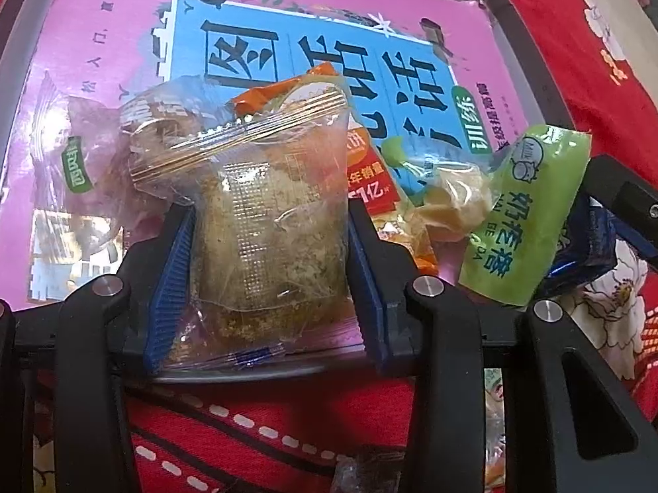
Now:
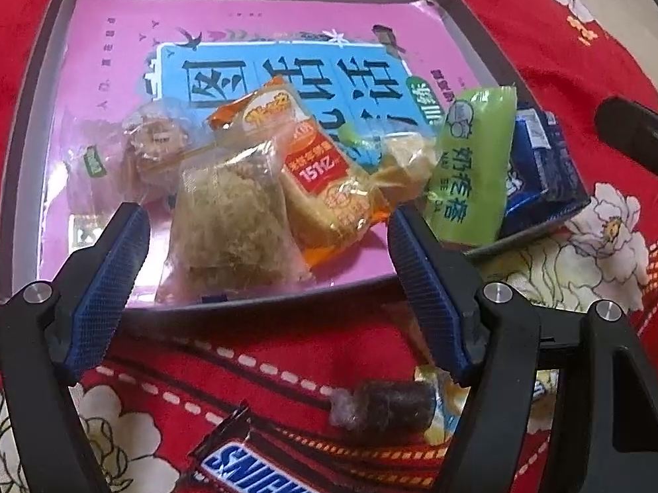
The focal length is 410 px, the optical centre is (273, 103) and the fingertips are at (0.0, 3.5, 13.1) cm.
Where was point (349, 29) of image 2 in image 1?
[397, 17]
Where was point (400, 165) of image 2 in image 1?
[454, 205]
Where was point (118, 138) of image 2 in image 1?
[110, 110]
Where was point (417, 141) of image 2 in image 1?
[474, 177]
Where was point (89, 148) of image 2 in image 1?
[68, 119]
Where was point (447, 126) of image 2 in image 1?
[510, 164]
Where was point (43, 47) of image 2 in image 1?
out of view
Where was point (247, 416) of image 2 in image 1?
[239, 487]
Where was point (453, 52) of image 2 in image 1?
[500, 66]
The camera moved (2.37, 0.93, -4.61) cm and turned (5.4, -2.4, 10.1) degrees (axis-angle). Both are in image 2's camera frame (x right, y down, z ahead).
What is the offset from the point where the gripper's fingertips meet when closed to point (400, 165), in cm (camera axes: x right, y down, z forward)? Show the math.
Same point in image 1: (454, 205)
Lens distortion: too large to triangulate
Depth: about 18.1 cm
Right of the camera: about 5.9 cm
Down from the camera: about 2.9 cm
From the fingertips = (right, down, depth) - fingertips = (5.9, 2.9, 18.1) - (0.0, 3.5, 13.1) = (5.9, -0.6, 5.0) cm
If I closed now, would that point be between the fingertips? no
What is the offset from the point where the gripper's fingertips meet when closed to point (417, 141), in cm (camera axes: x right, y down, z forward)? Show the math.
Same point in image 1: (474, 177)
Lens distortion: too large to triangulate
Depth: about 18.9 cm
Right of the camera: about 7.0 cm
Down from the camera: about 1.9 cm
From the fingertips = (right, down, depth) - fingertips = (7.0, 1.9, 18.9) - (0.0, 3.5, 13.1) = (7.0, -1.6, 5.8) cm
If I closed now, would that point be between the fingertips? no
